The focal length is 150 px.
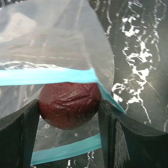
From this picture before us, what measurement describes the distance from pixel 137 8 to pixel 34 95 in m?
0.281

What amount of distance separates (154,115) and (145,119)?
16mm

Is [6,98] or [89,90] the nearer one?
[89,90]

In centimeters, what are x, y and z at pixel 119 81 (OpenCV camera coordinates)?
(6.7, -0.4, 28.9)

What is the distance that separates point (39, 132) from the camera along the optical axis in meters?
0.330

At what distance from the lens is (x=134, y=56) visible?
286 millimetres

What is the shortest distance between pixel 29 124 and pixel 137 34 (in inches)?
10.12

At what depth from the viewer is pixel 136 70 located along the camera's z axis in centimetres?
28.2

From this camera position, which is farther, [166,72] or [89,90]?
[166,72]

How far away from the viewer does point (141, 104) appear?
0.891 ft

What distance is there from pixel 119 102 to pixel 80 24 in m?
0.182

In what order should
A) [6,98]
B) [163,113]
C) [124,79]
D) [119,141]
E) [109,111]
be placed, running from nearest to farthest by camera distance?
[119,141] → [109,111] → [163,113] → [124,79] → [6,98]

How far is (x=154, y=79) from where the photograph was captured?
10.64 inches

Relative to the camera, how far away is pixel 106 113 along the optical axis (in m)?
0.117

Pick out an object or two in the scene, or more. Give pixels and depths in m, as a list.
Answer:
- light red ball [69, 103]: 0.124 m

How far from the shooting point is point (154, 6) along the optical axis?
0.937 feet

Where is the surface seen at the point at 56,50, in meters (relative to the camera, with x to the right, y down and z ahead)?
(-0.061, -0.073, 0.329)

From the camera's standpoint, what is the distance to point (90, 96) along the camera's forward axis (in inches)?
5.11
